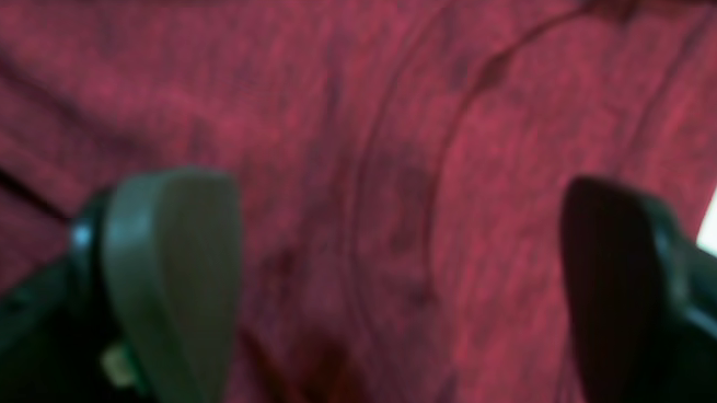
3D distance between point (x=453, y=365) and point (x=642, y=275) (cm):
6.0
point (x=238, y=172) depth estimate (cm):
13.0
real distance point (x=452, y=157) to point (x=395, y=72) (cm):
2.2
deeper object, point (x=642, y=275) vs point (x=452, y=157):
point (x=452, y=157)
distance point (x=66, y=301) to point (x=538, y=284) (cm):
9.2
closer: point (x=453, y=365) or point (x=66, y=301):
point (x=66, y=301)
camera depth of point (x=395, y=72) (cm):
13.2
